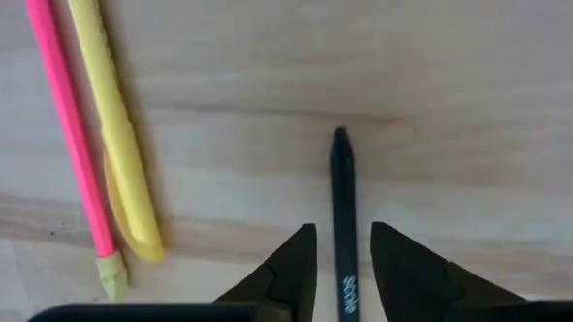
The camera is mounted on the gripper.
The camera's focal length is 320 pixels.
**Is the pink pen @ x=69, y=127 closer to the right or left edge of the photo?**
Left.

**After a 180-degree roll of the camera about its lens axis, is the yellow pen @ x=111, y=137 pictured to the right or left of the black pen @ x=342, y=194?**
Right.

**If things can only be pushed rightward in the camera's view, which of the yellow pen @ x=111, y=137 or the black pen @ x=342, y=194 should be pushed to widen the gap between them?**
The black pen.

